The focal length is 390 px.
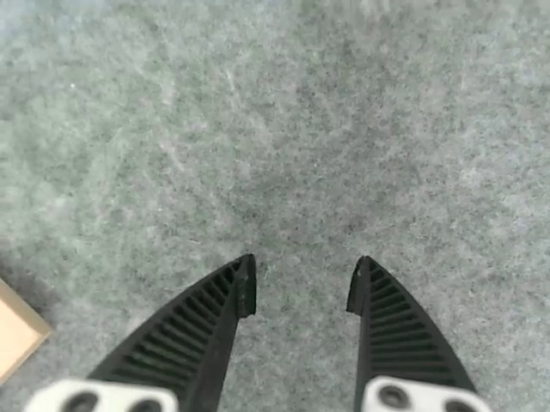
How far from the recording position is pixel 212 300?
0.104m

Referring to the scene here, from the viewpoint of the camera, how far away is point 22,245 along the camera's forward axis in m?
0.142

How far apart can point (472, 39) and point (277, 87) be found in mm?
79

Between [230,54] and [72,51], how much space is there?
58mm

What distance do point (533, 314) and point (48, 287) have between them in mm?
183

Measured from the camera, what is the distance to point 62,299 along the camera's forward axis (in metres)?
0.142

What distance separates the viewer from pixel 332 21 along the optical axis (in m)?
0.150

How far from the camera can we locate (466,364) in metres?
0.150

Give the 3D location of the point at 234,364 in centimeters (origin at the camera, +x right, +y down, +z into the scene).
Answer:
(-1.4, 6.0, 14.4)

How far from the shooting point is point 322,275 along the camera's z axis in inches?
5.81

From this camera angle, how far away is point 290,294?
147mm

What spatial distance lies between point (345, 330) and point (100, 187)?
4.15 inches

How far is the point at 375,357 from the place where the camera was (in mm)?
92

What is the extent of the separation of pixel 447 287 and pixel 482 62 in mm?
89

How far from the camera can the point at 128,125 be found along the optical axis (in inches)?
5.69

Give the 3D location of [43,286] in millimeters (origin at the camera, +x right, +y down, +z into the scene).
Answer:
(-82, 30, 142)

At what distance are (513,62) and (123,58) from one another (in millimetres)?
151

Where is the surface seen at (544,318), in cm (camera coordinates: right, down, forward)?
(10.7, 4.5, 15.2)
